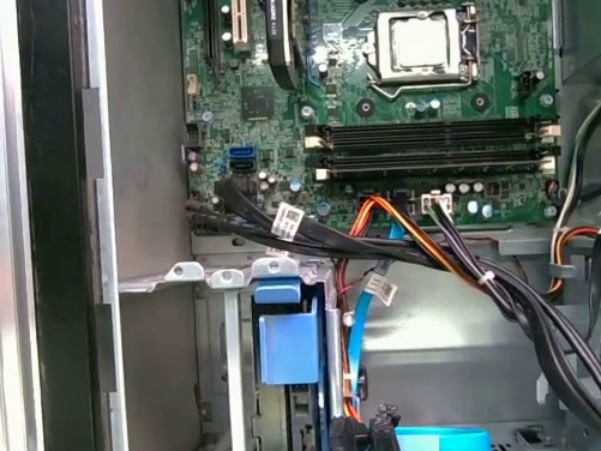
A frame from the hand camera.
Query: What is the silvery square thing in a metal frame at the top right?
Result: It's a computer processor in its socket.
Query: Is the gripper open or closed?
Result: I can't tell, because the gripper's jaws aren't clearly visible.
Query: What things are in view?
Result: Computer case, motherboard, processor, memory slots, cables, blue plastic parts
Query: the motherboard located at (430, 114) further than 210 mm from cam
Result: Yes
